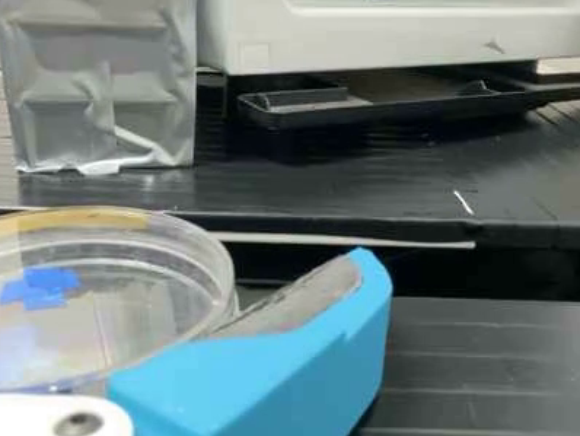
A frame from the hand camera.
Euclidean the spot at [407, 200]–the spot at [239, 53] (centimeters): 12.2
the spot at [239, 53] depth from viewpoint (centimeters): 33.8
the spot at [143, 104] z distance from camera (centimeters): 31.1
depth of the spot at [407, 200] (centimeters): 29.7
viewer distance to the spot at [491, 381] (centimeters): 16.9
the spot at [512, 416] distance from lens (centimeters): 15.7
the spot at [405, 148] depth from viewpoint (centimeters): 37.1
